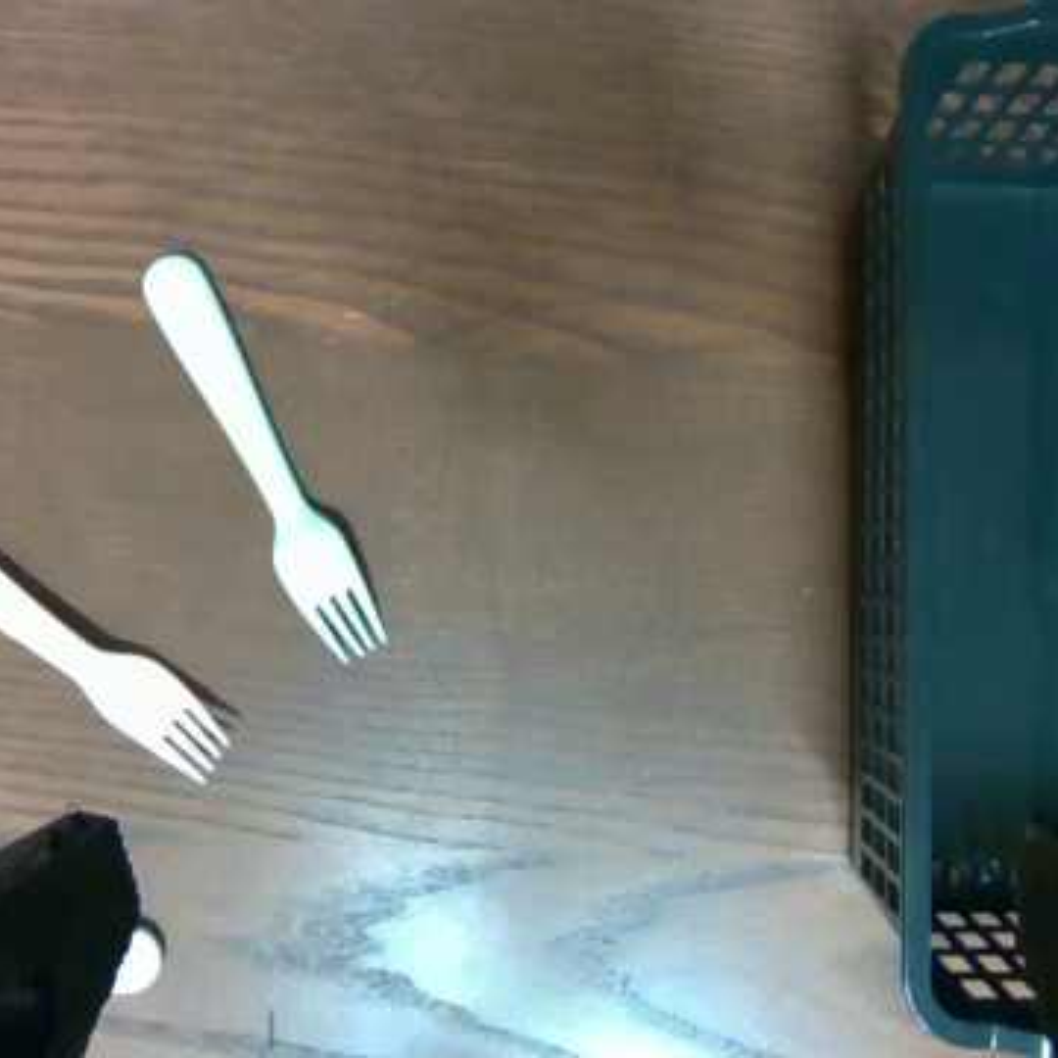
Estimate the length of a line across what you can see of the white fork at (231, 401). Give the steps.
Physical size ≈ 16.1 cm
Edge pixels: (157, 259), (362, 653)
Size in pixels = sqrt((362 - 157)^2 + (653 - 259)^2) = 444 px
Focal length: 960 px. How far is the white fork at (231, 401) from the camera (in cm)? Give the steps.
Depth = focal length * physical size / size in pixels = 960 * 16.1 / 444 = 34.8 cm
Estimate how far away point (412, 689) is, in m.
0.344
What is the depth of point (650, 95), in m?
0.359
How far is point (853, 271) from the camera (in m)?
0.358
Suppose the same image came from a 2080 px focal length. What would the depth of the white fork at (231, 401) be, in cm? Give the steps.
Depth = focal length * physical size / size in pixels = 2080 * 16.1 / 444 = 75.4 cm
